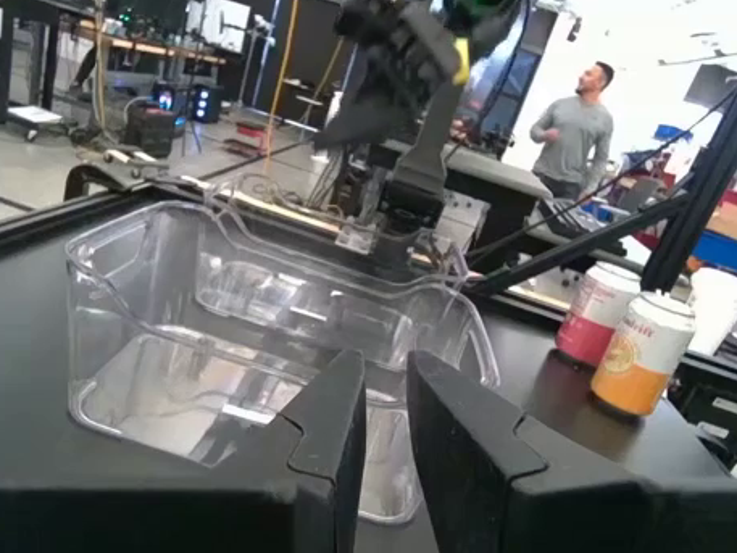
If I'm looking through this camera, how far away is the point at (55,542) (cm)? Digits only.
3.4
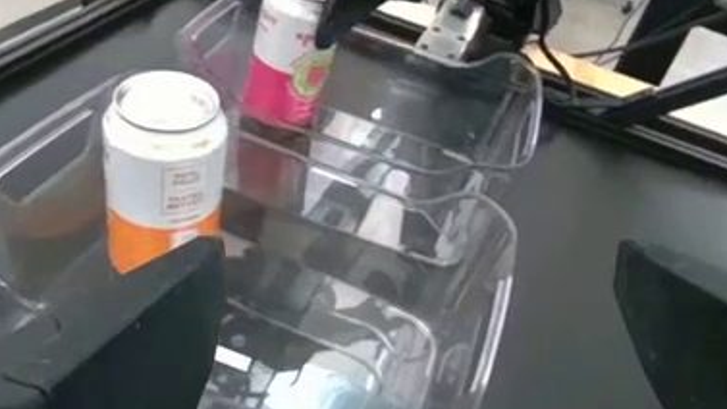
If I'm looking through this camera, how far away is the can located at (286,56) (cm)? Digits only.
48.5
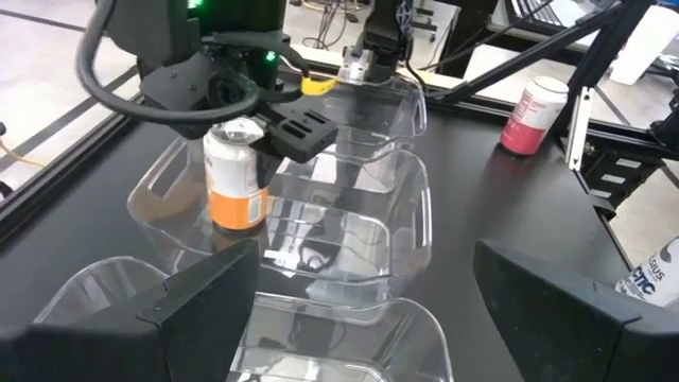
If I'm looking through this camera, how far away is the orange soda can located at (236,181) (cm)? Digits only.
34.1
